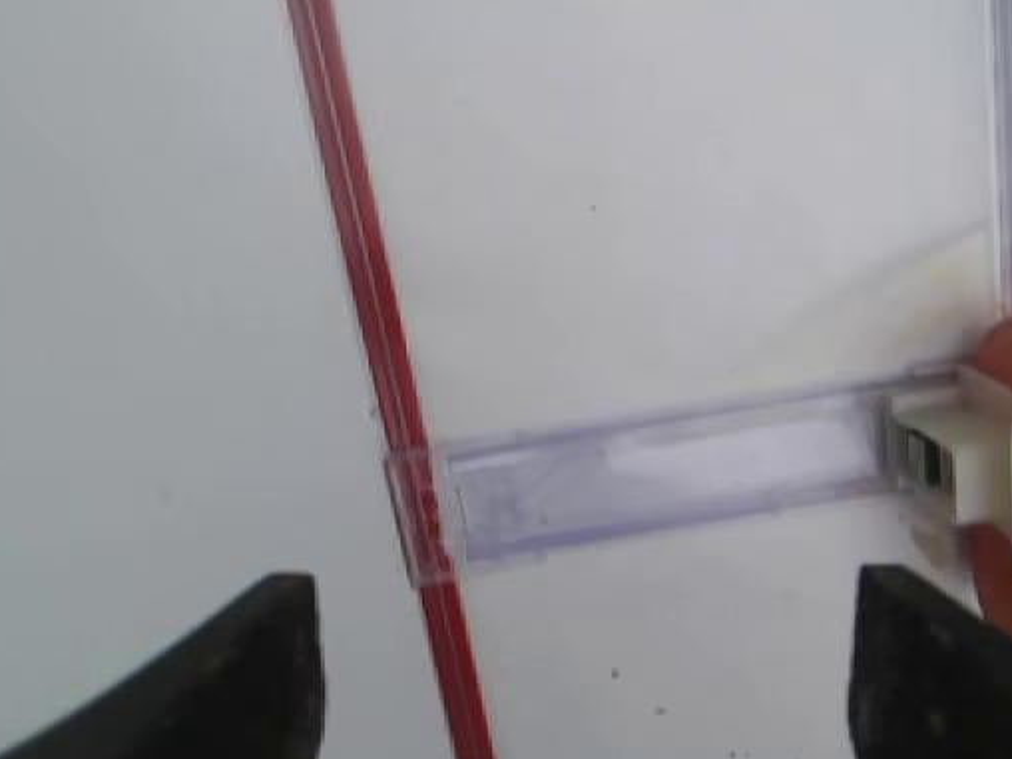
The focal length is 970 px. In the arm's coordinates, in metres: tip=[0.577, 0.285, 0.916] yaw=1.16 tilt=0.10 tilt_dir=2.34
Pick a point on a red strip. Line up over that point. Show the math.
Red strip: pixel (321, 52)
Where the gripper would land: (560, 367)
Gap right in the image ≈ -0.057 m
Gap up in the image ≈ 0.078 m
Image right, in the arm's axes = (cos(yaw), sin(yaw)) = (cos(1.16), sin(1.16)) = (0.399, 0.917)
Image up, in the arm's axes = (-sin(yaw), cos(yaw)) = (-0.917, 0.399)
Move = gap right · image right + gap up · image up = -0.057 · (0.399, 0.917) + 0.078 · (-0.917, 0.399) = (-0.094, -0.021) m
New position = tip + move = (0.577, 0.285) + (-0.094, -0.021) = (0.483, 0.264) m
Distance to move = √((-0.094)² + (-0.021)²) = 0.096 m
Lined up before the move (within 0.02 m)? 0.096 ≥ 0.02, so no
